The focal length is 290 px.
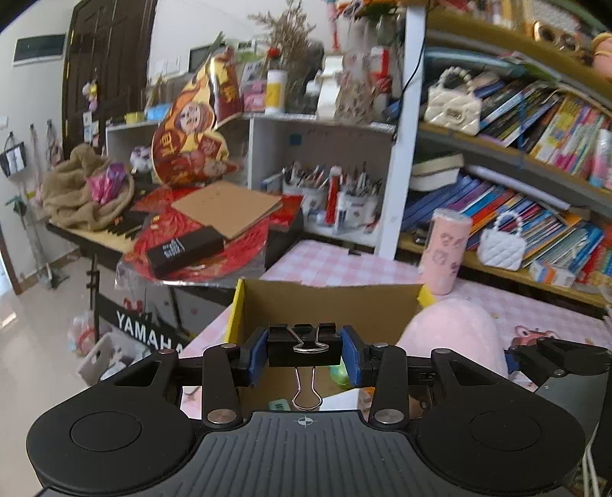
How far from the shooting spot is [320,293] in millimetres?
348

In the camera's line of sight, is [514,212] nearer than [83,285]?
Yes

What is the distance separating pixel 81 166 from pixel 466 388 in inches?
45.81

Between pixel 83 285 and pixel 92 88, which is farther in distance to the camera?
pixel 83 285

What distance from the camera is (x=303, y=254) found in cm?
66.3

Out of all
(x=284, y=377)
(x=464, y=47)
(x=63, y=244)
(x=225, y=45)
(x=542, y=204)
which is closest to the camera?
(x=284, y=377)

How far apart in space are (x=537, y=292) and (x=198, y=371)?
0.816m

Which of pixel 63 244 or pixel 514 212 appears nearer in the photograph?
pixel 514 212

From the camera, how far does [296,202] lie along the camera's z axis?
73.8 cm

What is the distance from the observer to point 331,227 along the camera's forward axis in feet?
2.600

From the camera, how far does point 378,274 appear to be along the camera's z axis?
0.608 meters

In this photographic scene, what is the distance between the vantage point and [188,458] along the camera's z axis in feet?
0.145

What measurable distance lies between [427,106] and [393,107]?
9.5cm

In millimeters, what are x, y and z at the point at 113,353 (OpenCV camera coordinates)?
(-907, 415, 1062)

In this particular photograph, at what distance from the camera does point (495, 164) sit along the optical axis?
0.578m

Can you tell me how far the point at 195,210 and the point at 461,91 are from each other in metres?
0.702

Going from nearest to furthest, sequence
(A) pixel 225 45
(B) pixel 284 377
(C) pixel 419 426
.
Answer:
(C) pixel 419 426 → (B) pixel 284 377 → (A) pixel 225 45

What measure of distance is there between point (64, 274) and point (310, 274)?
2.228m

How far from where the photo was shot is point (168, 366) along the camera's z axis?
3.17 inches

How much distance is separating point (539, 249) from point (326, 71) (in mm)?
692

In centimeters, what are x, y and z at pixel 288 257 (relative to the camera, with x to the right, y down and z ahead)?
(-4.3, -1.6, 64.1)

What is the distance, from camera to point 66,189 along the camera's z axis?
0.701 metres

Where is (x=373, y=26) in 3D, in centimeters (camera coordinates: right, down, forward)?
(19.4, -69.8, 60.4)
